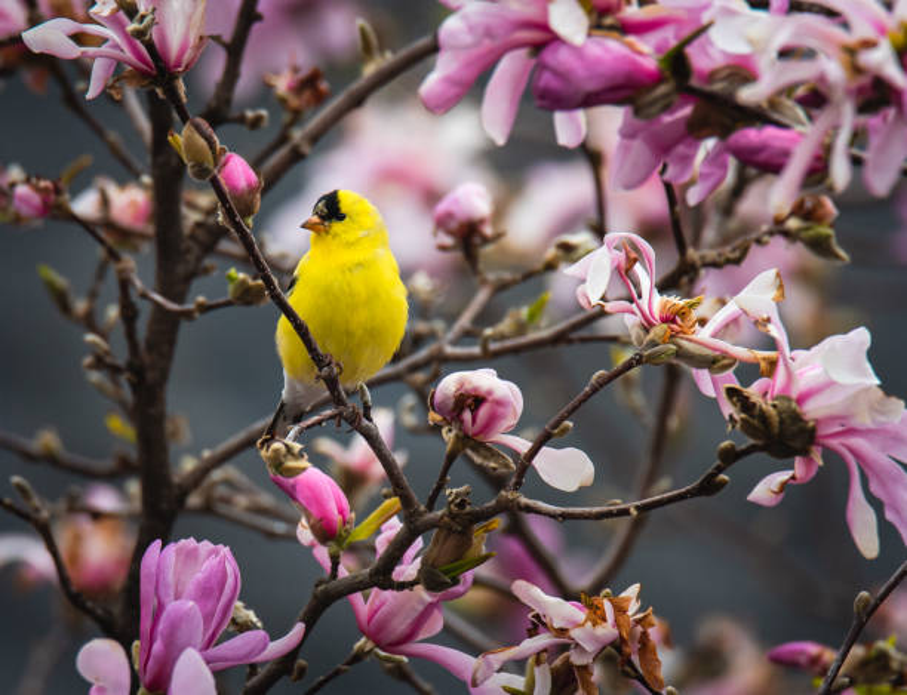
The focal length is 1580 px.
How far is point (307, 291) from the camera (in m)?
0.88
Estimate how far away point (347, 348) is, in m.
0.87
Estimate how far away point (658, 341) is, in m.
0.61
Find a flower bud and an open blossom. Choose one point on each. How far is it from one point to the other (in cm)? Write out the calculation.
Flower bud: at (592, 73), depth ≈ 58.4 cm
Open blossom: at (658, 306), depth ≈ 62.9 cm
Offset across the image ≈ 9.0 cm
Depth offset = 62.9 − 58.4 = 4.5 cm
Total distance = √(offset across the image² + depth offset²) = √(9.0² + 4.5²) = 10.1 cm
